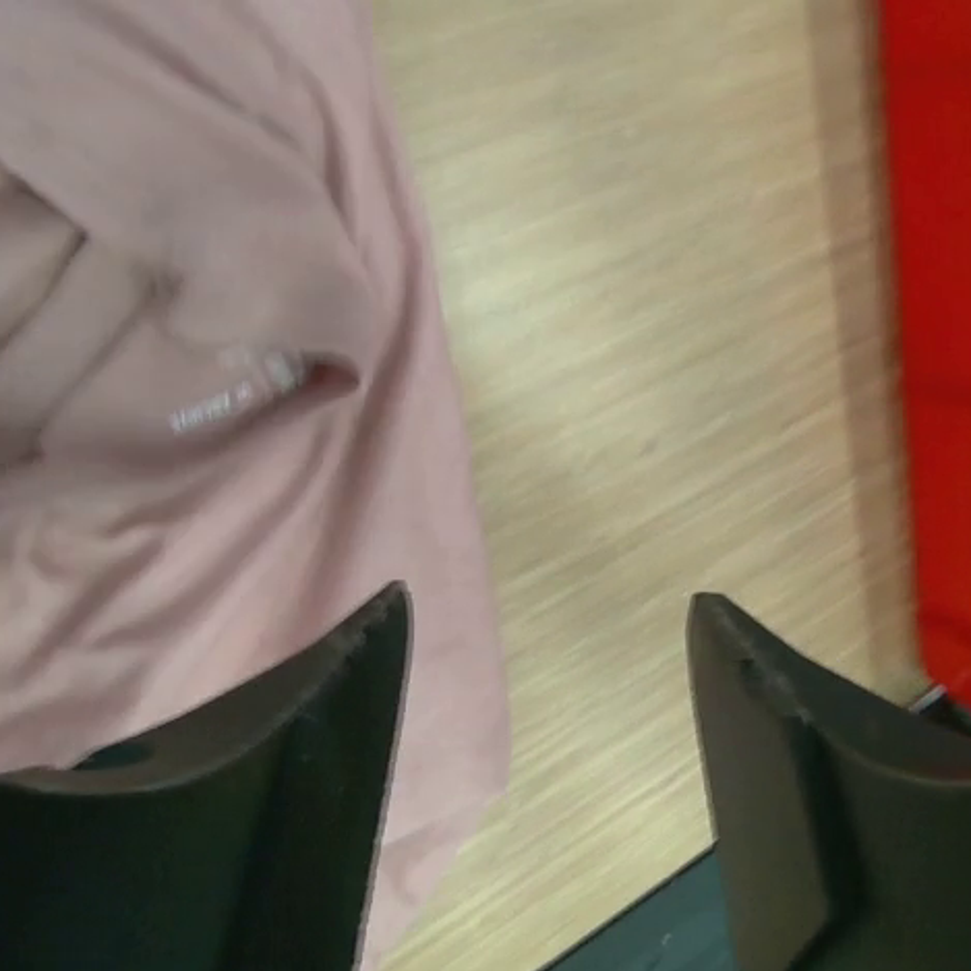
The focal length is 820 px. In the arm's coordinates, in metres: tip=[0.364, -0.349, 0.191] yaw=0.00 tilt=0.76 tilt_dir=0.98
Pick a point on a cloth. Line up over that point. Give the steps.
Cloth: at (187, 433)
Where the gripper would land: (337, 441)
Error right in the picture ~ -0.049 m
Error up in the picture ~ 0.007 m
Picture right, in the arm's axes = (cos(yaw), sin(yaw)) = (cos(0.00), sin(0.00)) = (1.000, 0.000)
Picture up, in the arm's axes = (-sin(yaw), cos(yaw)) = (0.000, 1.000)
Move = error right * picture right + error up * picture up = -0.049 * (1.000, 0.000) + 0.007 * (0.000, 1.000) = (-0.049, 0.007) m
Goal = tip + move = (0.364, -0.349) + (-0.049, 0.007) = (0.315, -0.342) m
Distance to move = sqrt((-0.049)**2 + 0.007**2) = 0.049 m
Already lined up (within 0.02 m)? 0.049 >= 0.02, so no
